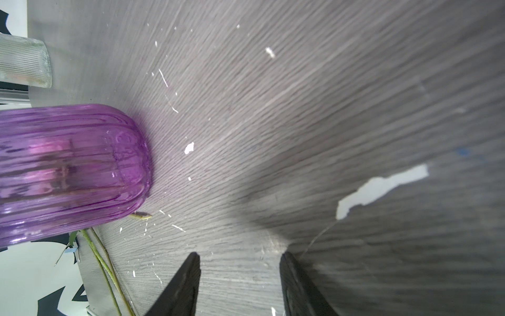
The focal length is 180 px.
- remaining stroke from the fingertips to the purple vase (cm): 5.6
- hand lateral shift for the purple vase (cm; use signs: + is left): +12.4
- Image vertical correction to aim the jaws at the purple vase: up
